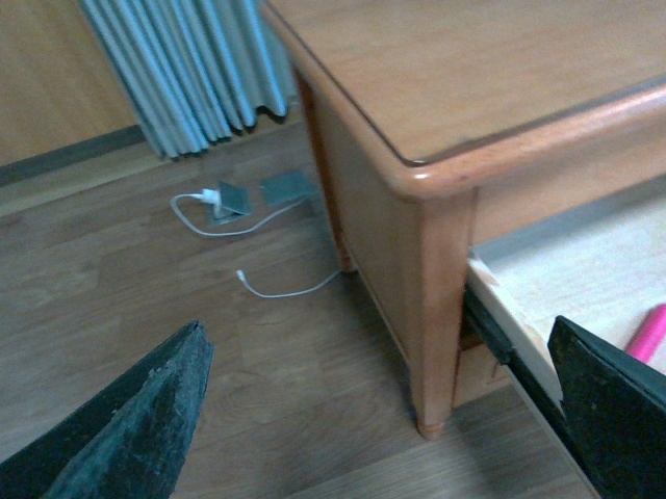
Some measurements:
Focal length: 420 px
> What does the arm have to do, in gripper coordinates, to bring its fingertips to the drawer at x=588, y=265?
24.2 centimetres right, 14.4 centimetres down, 26.7 centimetres forward
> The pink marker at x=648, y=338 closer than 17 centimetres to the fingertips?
no
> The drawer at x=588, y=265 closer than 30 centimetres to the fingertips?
no
